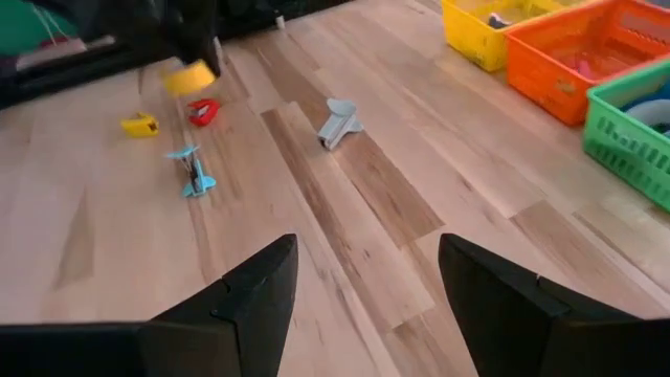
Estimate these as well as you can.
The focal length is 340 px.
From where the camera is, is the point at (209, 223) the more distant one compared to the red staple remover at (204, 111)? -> No.
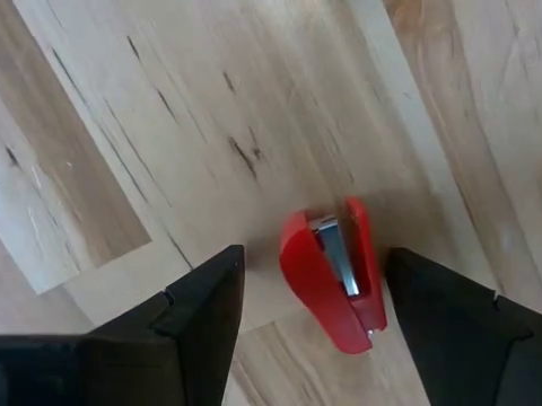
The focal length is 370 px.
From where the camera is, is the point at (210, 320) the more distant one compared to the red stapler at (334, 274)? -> No.
